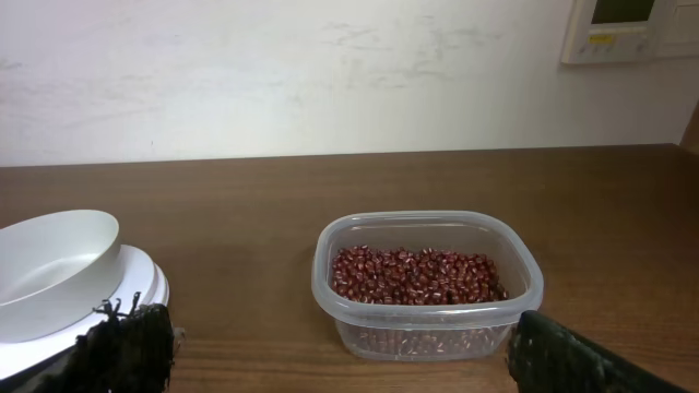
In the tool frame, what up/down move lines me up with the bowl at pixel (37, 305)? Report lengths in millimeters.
down by 93

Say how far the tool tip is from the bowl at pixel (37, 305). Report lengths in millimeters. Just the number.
252

